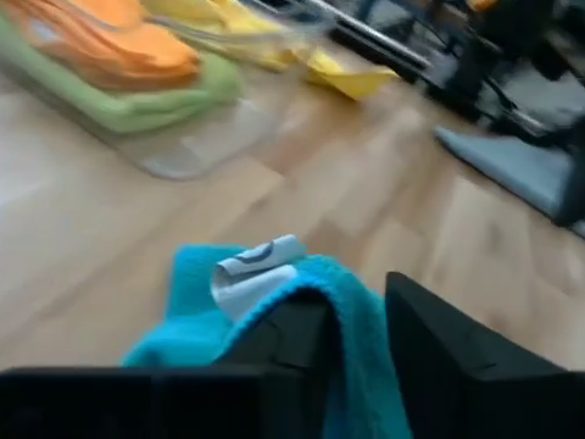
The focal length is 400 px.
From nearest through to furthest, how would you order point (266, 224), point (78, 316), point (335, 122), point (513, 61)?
point (78, 316)
point (266, 224)
point (335, 122)
point (513, 61)

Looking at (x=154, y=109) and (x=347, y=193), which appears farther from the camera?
(x=347, y=193)

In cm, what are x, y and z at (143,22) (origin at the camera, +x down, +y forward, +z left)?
(-16.4, 34.0, 12.3)

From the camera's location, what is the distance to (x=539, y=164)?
1.614 feet

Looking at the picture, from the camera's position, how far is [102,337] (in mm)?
190

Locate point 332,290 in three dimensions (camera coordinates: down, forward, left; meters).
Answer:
(0.016, 0.090, -0.009)

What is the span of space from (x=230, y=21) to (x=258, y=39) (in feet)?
0.138

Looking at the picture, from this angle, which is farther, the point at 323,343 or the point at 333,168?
the point at 333,168

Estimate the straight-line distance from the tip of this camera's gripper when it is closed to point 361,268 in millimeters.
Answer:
170

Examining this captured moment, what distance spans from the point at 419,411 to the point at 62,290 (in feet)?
0.609

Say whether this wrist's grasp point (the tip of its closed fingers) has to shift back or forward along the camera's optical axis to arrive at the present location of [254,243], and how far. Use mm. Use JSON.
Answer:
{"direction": "forward", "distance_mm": 153}

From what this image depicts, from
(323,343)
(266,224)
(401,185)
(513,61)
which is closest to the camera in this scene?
(323,343)

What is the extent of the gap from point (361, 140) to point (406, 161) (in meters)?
0.053

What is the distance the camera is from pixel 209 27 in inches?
18.04

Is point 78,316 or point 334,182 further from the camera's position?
point 334,182

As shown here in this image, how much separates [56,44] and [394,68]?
1.555 feet

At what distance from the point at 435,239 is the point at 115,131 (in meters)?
0.259

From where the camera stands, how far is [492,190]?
43.1cm

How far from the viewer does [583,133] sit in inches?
9.95

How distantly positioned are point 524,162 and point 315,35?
0.369 meters

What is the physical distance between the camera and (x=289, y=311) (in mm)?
78

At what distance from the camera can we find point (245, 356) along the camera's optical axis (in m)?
0.062

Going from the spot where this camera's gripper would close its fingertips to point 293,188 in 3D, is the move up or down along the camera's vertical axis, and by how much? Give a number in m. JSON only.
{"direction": "up", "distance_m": 0.045}

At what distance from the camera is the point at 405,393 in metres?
0.082

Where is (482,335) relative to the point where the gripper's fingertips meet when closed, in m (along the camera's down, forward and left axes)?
(0.000, -0.043, -0.012)

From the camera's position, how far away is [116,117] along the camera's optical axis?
0.273 m

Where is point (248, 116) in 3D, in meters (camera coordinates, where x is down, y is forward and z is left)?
(-0.096, 0.373, 0.040)
